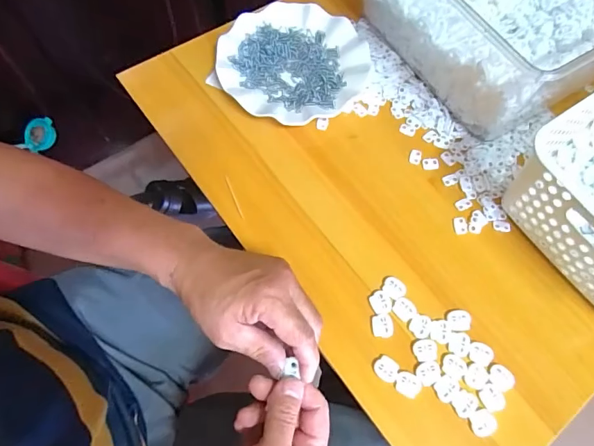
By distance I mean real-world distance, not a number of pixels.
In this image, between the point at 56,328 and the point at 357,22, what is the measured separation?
51.7 centimetres

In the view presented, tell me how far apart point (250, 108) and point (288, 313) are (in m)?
0.261

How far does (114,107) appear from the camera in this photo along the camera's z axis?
947 mm

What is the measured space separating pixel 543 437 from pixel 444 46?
398mm

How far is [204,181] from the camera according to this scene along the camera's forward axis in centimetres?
45.7

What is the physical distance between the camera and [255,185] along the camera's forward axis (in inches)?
18.02

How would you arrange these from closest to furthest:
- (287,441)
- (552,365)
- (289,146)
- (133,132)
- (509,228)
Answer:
1. (287,441)
2. (552,365)
3. (509,228)
4. (289,146)
5. (133,132)

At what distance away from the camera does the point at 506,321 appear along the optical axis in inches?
15.34

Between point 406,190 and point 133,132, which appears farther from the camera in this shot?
point 133,132

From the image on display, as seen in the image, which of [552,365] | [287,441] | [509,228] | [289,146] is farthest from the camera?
[289,146]

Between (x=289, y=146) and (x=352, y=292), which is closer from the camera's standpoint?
(x=352, y=292)

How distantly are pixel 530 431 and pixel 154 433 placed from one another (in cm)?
36.5

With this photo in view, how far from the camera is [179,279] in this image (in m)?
0.326

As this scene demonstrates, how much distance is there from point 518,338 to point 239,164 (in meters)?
0.343

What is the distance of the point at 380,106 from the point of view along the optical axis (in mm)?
500

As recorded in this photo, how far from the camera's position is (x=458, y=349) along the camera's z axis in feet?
1.238

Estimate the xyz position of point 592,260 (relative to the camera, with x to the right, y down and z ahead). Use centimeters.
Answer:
(26.9, 3.4, 35.1)

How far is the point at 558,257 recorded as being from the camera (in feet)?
1.281

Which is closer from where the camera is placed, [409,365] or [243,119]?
[409,365]

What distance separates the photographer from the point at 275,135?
48.6 centimetres

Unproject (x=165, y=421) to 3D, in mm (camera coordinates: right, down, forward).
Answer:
(-139, 211, 448)

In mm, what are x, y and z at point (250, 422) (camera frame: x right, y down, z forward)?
(-36, 159, 329)

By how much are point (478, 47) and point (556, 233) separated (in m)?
0.218
